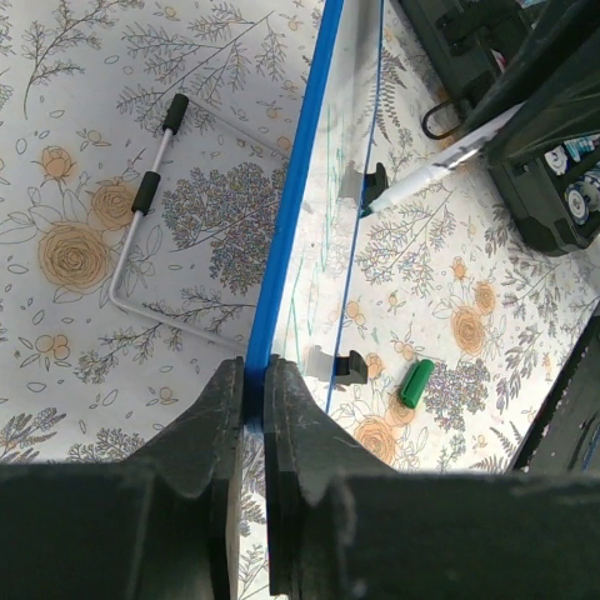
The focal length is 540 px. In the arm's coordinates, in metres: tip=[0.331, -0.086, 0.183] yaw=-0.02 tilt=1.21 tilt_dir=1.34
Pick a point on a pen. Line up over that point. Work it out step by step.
Pen: at (470, 144)
Spot straight below the gripper: (109, 416)
Error right in the image ≈ 0.106 m
Error up in the image ≈ 0.111 m
Image right, in the arm's axes = (cos(yaw), sin(yaw)) = (cos(-0.02), sin(-0.02)) = (1.000, -0.020)
Image up, in the arm's axes = (-sin(yaw), cos(yaw)) = (0.020, 1.000)
Move = error right · image right + error up · image up = 0.106 · (1.000, -0.020) + 0.111 · (0.020, 1.000) = (0.108, 0.109) m
Target = tip + move = (0.331, -0.086) + (0.108, 0.109) = (0.439, 0.023) m
Distance to move = √(0.108² + 0.109²) = 0.153 m
Lined up already (within 0.02 m)? 0.153 ≥ 0.02, so no
